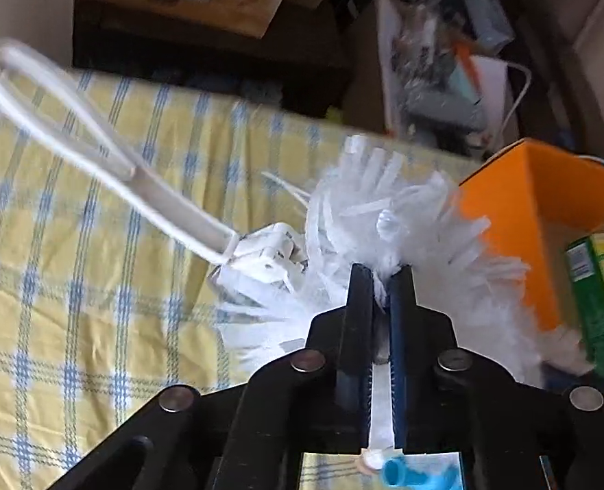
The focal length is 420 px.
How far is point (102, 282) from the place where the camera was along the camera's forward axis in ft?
0.663

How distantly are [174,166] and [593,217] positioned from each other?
0.393 meters

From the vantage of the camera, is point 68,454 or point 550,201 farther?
point 550,201

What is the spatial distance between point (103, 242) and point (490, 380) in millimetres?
198

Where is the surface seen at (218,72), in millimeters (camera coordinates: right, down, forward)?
(-121, -229, 535)

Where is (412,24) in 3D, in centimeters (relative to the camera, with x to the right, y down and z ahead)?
(16.8, -34.7, 58.0)

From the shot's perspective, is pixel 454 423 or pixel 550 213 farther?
pixel 550 213

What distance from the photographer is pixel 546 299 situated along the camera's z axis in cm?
22.3

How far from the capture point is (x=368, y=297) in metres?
0.104

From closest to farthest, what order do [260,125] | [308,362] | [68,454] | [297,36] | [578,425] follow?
[578,425], [308,362], [68,454], [260,125], [297,36]

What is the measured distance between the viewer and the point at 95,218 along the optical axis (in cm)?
21.0

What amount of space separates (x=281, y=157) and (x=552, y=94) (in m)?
0.626

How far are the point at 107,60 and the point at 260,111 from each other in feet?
1.079

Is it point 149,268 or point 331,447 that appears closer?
point 331,447

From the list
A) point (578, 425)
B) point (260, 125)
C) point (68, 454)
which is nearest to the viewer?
point (578, 425)

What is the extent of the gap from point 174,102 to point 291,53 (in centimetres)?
34.6

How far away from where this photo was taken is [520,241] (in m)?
0.251

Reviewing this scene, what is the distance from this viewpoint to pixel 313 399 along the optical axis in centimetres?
7.8

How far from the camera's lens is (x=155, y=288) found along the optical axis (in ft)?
0.698

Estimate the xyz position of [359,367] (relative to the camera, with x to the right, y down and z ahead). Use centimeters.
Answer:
(1.1, 2.5, 8.2)

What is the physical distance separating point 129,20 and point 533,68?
0.729 m

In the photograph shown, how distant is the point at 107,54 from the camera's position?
455mm

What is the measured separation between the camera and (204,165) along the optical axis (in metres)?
0.245
